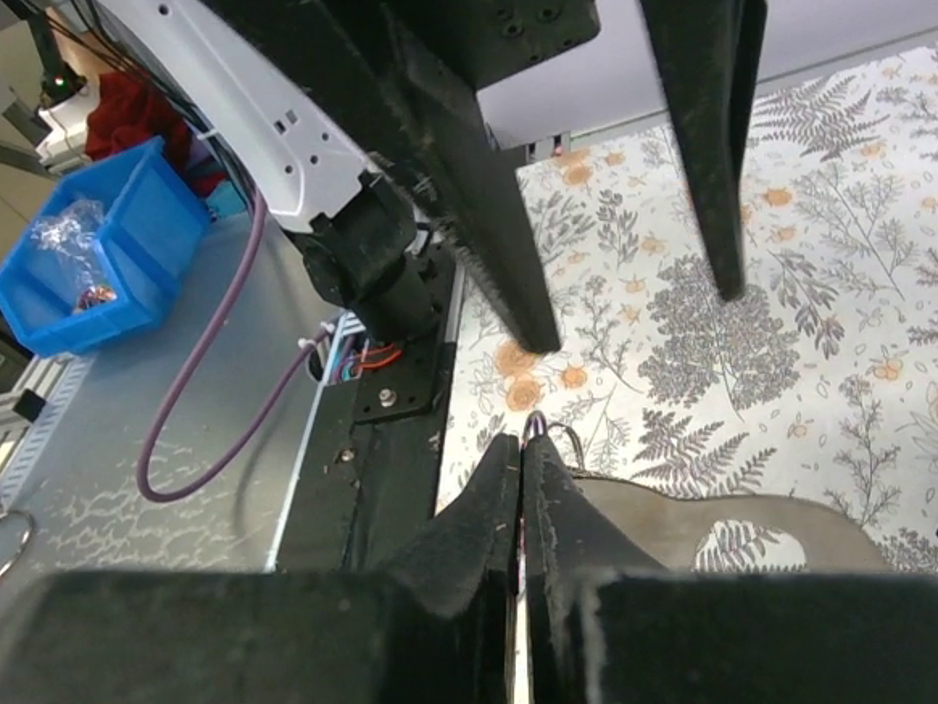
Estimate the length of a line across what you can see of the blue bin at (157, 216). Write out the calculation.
Actual size ≈ 24.8 cm
Opposite edges: (2, 309), (202, 203)
Size in pixels = sqrt((202 - 2)^2 + (309 - 203)^2) = 226 px
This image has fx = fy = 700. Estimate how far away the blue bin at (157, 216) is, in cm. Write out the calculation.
Distance from the camera = focal length * actual size / size in pixels = 700 * 24.8 / 226 = 76.8 cm
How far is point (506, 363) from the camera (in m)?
0.542
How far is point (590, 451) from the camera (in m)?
0.462
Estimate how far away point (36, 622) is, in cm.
3.2
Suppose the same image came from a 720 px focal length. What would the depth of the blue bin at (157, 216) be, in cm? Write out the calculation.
Distance from the camera = focal length * actual size / size in pixels = 720 * 24.8 / 226 = 79.0 cm
